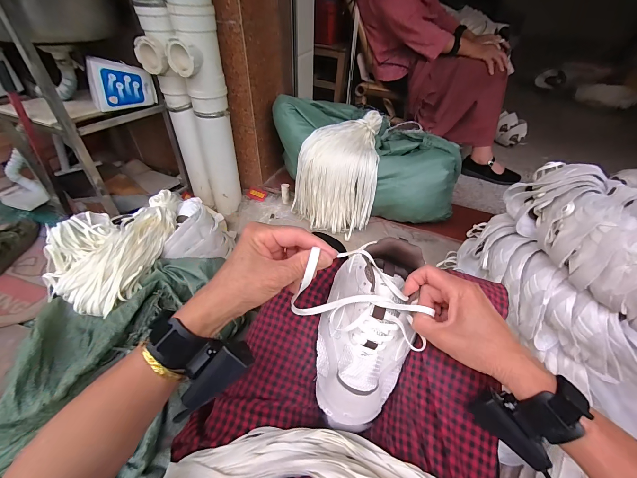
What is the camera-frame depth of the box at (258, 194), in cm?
117.3
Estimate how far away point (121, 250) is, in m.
0.662
